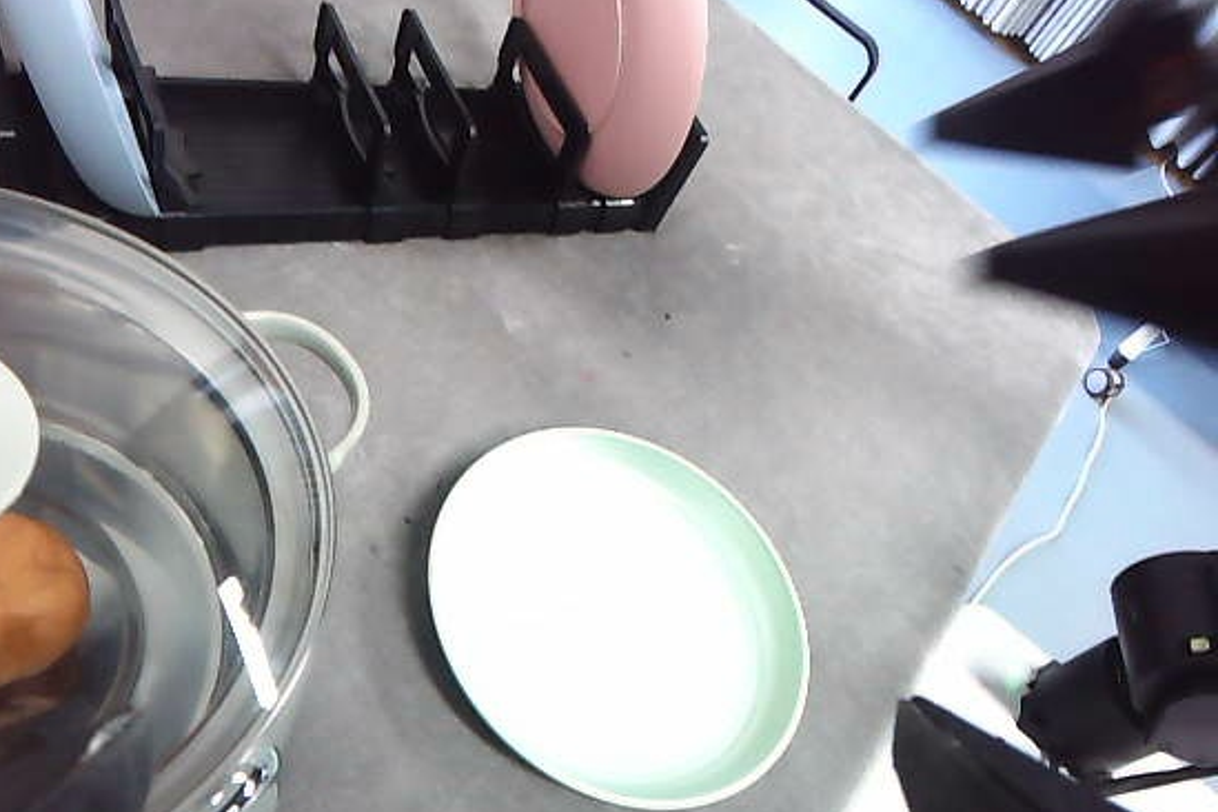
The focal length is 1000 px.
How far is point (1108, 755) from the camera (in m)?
0.540
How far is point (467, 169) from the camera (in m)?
0.596
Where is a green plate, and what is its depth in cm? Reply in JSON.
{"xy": [620, 620], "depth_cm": 52.0}
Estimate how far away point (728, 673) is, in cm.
52.7
